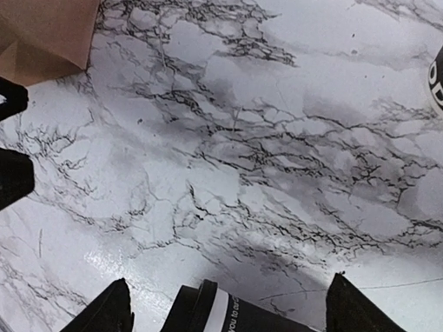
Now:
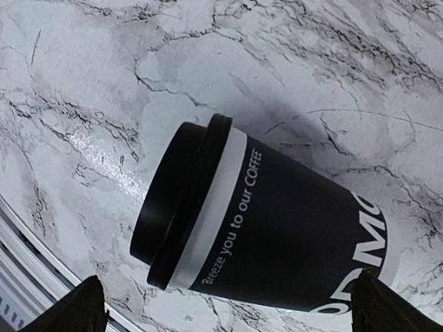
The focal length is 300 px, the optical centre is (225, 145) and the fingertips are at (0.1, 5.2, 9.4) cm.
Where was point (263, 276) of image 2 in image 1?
out of view
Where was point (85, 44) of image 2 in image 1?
[79, 247]
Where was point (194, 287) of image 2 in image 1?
out of view
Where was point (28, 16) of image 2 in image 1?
[28, 213]
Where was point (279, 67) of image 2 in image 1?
[231, 267]
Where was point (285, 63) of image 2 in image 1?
[236, 263]
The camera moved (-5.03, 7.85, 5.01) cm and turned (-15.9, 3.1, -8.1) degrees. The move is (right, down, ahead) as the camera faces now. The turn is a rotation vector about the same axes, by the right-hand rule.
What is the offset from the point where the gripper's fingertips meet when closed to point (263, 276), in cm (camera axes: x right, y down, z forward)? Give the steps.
Same point in image 1: out of view, so can't triangulate
Depth by eye ≈ 10.8 cm
Right of the camera ≈ 1.5 cm
Down from the camera ≈ 5.1 cm
From the fingertips = (right, down, depth) − fingertips = (1.5, 5.1, 10.8) − (0.1, 5.2, 9.4) = (1.4, -0.1, 1.4) cm
Would closing now pinch that exact spot? maybe
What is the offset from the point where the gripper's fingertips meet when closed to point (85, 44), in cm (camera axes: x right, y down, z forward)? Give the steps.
Same point in image 1: (79, 247)
Lens distortion: too large to triangulate
Depth by eye ≈ 19.5 cm
Right of the camera ≈ -10.2 cm
Down from the camera ≈ -7.3 cm
From the fingertips = (right, down, depth) − fingertips = (-10.2, -7.3, 19.5) − (0.1, 5.2, 9.4) = (-10.3, -12.5, 10.1) cm
Would closing now pinch that exact spot? no
